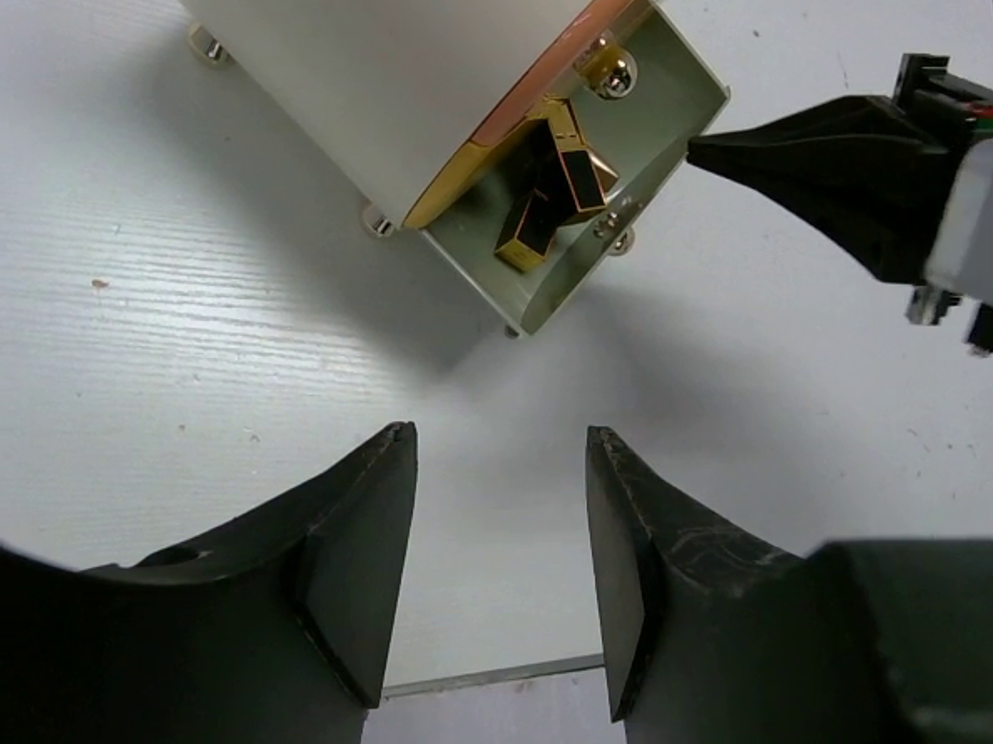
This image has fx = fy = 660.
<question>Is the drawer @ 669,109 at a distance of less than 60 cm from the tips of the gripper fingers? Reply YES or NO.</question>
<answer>YES</answer>
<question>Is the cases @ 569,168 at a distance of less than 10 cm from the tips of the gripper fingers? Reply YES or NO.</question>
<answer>NO</answer>
